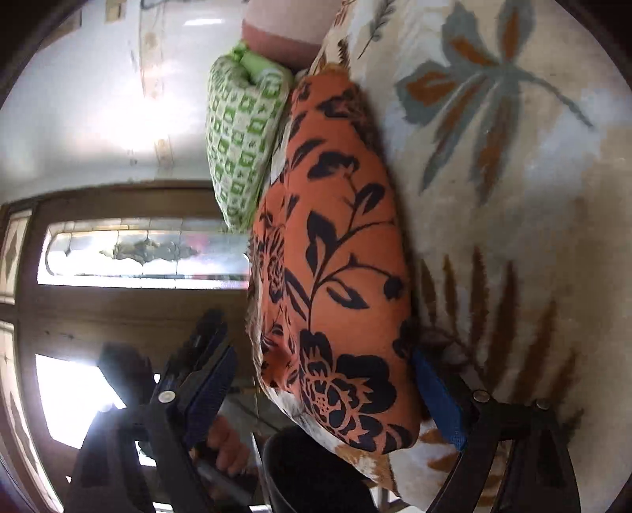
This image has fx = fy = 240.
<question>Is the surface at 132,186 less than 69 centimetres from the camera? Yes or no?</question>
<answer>No.</answer>
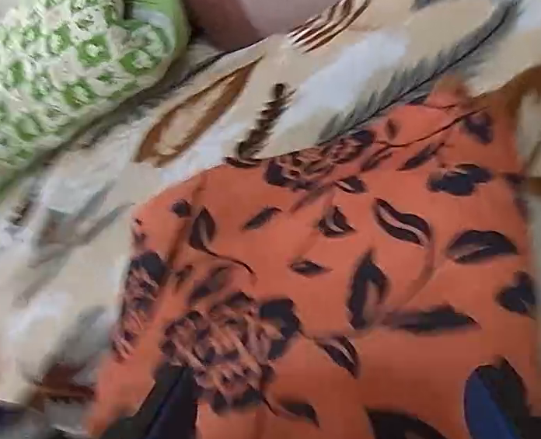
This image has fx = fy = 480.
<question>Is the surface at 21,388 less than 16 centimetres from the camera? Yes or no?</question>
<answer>No.</answer>
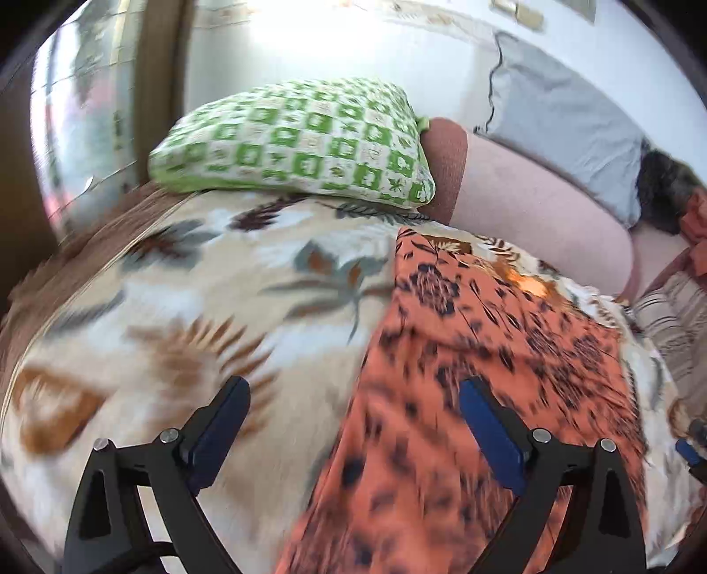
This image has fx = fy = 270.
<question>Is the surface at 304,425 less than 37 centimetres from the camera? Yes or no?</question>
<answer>Yes.</answer>
